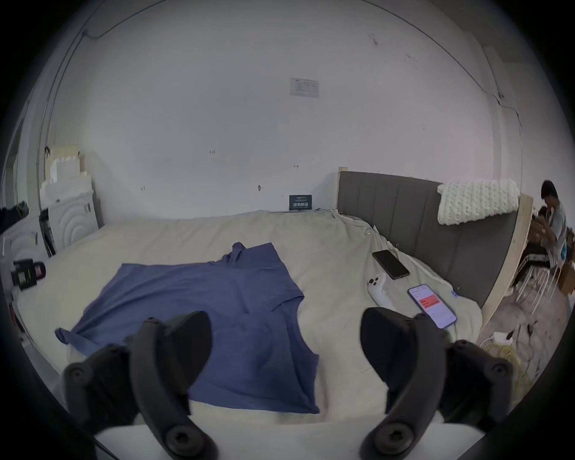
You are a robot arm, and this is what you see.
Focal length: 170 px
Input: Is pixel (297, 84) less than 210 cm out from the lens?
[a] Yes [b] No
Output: [a] Yes
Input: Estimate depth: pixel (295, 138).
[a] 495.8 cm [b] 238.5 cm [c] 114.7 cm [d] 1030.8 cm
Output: [c] 114.7 cm
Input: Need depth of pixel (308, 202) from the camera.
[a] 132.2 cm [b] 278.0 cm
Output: [a] 132.2 cm
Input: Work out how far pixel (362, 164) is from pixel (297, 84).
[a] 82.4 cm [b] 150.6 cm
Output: [a] 82.4 cm
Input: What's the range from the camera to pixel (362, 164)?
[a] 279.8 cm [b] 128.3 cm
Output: [b] 128.3 cm
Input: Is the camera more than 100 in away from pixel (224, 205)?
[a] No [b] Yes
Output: [a] No
